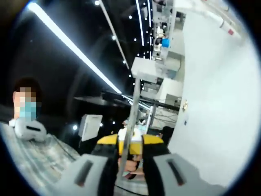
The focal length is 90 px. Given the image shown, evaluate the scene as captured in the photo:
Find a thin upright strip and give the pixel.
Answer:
(132, 111)

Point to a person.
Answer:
[26,108]

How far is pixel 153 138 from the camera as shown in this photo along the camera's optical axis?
0.091 metres

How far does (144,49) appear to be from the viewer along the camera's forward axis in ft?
16.447

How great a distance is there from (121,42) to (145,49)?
2.387 meters

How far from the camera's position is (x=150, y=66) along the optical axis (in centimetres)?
420.2

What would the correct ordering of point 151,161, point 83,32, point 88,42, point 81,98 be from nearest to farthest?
point 151,161 < point 81,98 < point 83,32 < point 88,42

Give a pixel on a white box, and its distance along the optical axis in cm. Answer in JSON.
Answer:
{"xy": [146, 68], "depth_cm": 427.6}

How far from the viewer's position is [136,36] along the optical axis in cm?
403.7

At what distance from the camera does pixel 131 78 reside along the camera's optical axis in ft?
17.316

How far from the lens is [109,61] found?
117.73 inches

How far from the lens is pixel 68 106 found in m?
1.867

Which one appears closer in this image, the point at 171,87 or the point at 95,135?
the point at 171,87

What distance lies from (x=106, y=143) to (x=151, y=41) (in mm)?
6032

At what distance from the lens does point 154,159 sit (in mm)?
57

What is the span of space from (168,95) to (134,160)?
1.947 m

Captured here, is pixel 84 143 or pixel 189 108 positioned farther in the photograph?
pixel 84 143

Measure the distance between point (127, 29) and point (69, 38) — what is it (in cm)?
317.9

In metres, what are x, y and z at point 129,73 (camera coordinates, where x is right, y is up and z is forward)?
(-0.037, 1.419, 4.990)

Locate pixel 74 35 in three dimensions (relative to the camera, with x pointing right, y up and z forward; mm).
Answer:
(-1331, 1475, 1305)
